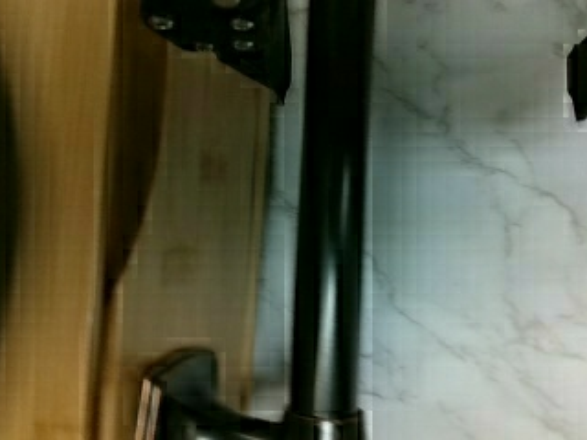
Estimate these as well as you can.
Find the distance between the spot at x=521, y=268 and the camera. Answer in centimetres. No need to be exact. I'd say 24 cm.
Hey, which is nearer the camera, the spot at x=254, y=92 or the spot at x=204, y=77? The spot at x=204, y=77 is closest.
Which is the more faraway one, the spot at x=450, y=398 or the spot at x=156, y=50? The spot at x=450, y=398 is further.
